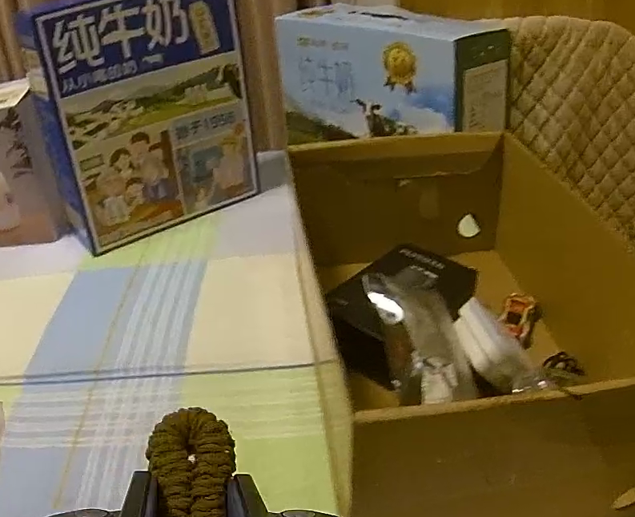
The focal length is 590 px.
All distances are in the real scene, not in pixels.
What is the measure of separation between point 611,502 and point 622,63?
70.6 centimetres

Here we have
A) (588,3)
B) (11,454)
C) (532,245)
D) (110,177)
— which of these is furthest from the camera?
(588,3)

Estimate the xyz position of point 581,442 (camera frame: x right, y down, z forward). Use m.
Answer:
(0.139, 0.086, 0.277)

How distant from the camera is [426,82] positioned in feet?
2.07

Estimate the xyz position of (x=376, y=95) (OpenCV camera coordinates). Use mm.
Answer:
(74, -191, 689)

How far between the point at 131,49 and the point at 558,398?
51.9 cm

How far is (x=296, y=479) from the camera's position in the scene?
0.38 metres

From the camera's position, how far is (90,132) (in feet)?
1.92

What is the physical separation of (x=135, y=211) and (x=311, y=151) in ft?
0.78

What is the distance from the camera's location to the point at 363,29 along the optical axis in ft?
2.17

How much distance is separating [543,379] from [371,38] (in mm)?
441

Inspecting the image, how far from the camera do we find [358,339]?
450mm

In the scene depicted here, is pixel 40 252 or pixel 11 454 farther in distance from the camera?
pixel 40 252

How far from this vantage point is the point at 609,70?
2.604 ft

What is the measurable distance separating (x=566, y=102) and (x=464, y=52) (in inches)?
11.45

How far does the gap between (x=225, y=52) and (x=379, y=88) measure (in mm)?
179

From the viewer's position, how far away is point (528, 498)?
0.29 metres

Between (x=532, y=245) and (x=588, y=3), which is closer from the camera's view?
(x=532, y=245)

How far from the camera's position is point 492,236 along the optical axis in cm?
60.9

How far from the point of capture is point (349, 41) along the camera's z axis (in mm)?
684

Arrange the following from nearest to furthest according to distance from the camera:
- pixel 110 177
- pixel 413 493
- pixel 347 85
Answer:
pixel 413 493, pixel 110 177, pixel 347 85

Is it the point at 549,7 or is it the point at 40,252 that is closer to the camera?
the point at 40,252

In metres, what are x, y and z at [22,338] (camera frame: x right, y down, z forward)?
(-0.284, 0.073, 0.526)
